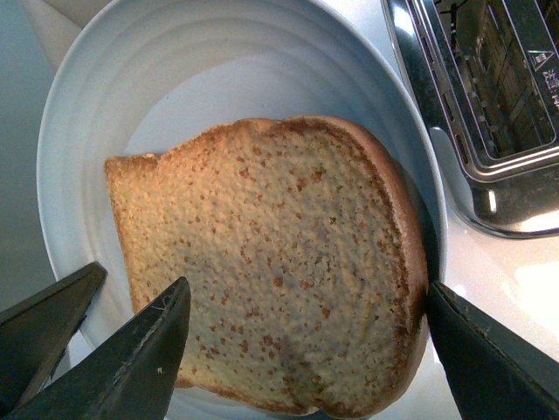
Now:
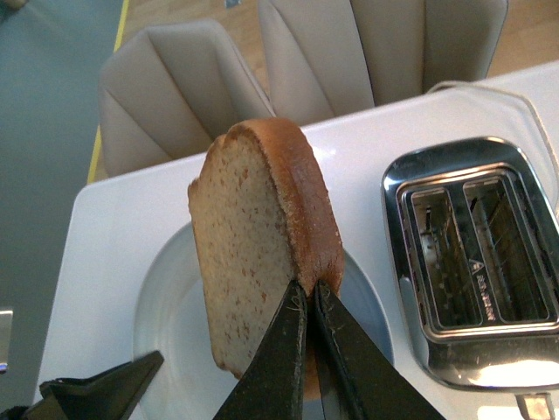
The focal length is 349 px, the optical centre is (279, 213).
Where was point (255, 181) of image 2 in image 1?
moved
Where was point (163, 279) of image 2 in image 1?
[66, 162]
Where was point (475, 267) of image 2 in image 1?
[539, 59]
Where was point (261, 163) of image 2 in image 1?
moved
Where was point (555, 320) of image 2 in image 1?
out of view
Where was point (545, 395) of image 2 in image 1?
out of view
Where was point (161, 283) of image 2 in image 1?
[64, 169]
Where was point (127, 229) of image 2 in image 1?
hidden
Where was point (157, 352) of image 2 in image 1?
[93, 264]
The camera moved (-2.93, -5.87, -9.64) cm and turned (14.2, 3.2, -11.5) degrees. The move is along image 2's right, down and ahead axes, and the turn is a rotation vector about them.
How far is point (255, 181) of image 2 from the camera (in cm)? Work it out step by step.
Match in image 1: it moved, so can't triangulate
Depth ≈ 11.7 cm
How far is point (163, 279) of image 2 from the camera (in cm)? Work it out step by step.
Match in image 1: (66, 162)
Lens distortion: small
Corrected for the turn = (66, 162) rotated by (-14.2, -3.2, 11.5) degrees = (49, 204)
Disparity in x = 49 − 163 = -114 px
Pixels from centre = 49 − 279 = -230 px
Depth = (focal length × move right − pixels from centre × move ahead) / disparity = (349 × (-2.93) − (-230) × (-9.64)) / (-114) = (-1022.57 − 2217.2) / (-114) = -3239.77 / (-114) = 28.4 cm
